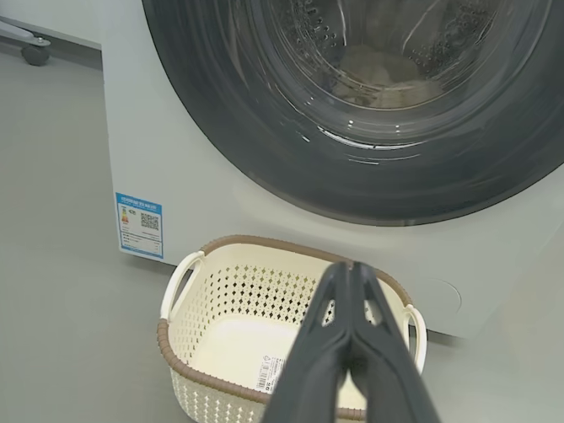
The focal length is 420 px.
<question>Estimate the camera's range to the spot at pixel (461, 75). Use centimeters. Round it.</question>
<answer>44 cm</answer>
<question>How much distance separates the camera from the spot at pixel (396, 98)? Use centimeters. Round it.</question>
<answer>48 cm</answer>
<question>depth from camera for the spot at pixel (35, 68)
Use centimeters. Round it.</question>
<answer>122 cm</answer>
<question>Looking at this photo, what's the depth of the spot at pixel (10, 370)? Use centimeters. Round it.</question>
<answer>55 cm</answer>
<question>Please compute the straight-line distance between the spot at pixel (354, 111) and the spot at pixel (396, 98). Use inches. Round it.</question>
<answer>2 in</answer>
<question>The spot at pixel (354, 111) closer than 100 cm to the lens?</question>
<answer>yep</answer>
